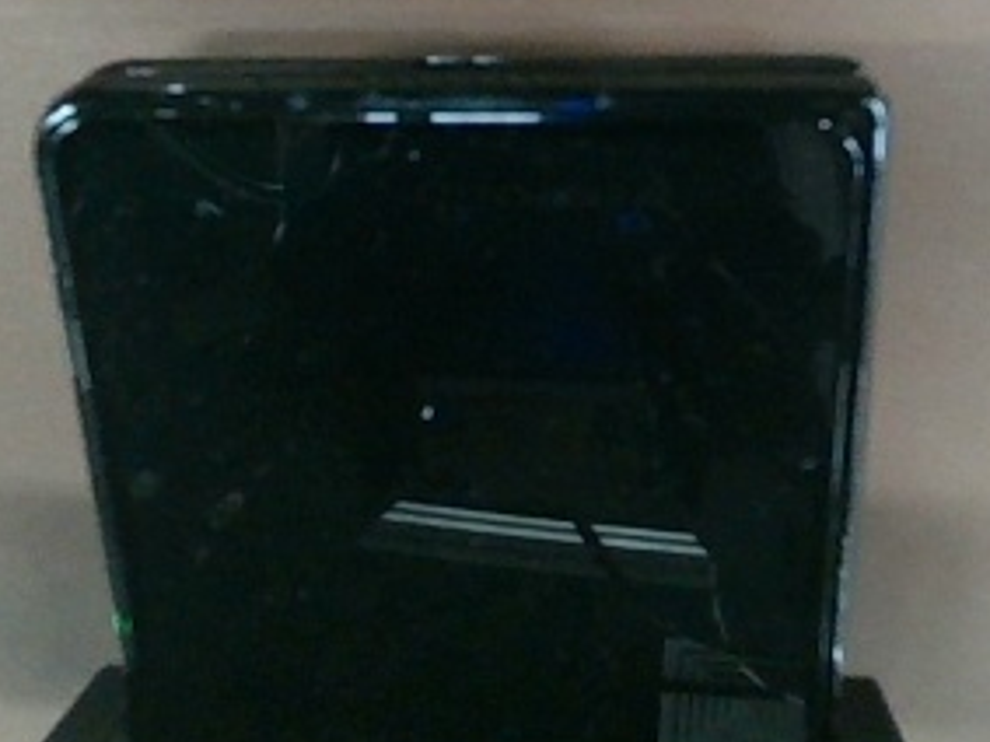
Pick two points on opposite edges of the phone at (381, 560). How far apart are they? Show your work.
Actual span ≈ 7.1 cm
Edges: (112, 565), (839, 554)
Span in pixels = √((839 - 112)² + (565 - 554)²) = 727 px
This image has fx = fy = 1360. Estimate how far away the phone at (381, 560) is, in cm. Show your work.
Distance from the camera = focal length × actual span / span in pixels = 1360 × 7.1 / 727 = 13.3 cm
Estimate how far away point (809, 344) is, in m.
0.119
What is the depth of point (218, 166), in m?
0.117
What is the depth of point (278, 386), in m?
0.124
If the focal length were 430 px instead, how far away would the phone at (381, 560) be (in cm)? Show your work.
Distance from the camera = focal length × actual span / span in pixels = 430 × 7.1 / 727 = 4.2 cm
